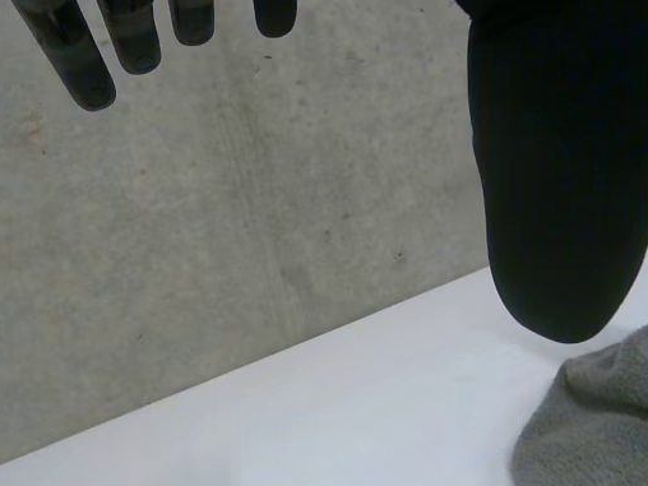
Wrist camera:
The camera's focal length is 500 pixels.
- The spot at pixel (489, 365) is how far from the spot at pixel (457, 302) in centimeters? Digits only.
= 18.9
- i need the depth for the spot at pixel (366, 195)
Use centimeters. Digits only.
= 79.0
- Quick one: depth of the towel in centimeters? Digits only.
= 39.2
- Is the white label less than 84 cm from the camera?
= white label not visible
